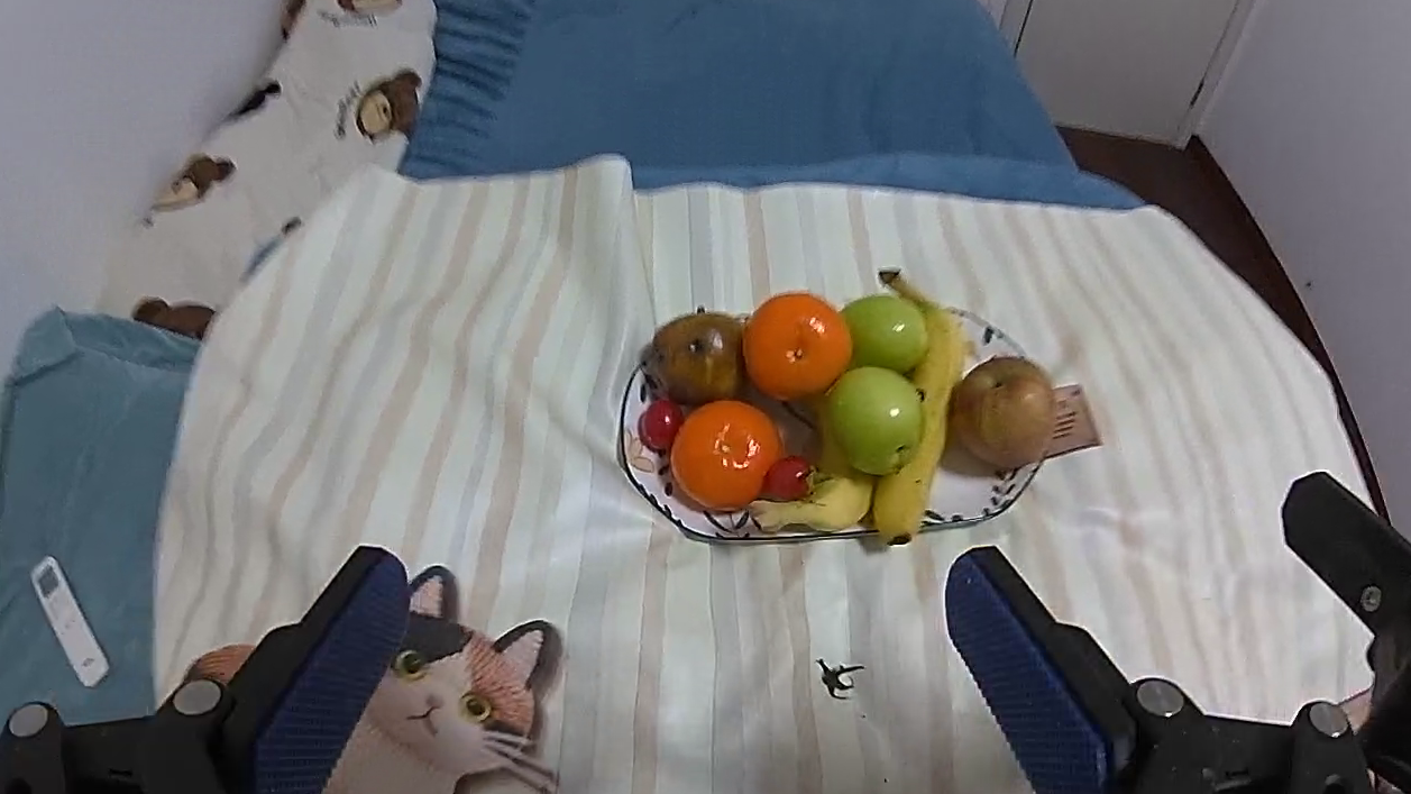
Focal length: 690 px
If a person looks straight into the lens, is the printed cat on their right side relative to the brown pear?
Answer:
Yes.
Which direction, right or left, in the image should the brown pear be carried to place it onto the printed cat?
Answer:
Left.
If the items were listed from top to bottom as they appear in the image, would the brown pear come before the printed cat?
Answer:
Yes.
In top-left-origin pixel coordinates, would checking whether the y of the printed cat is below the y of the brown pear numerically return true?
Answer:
No.
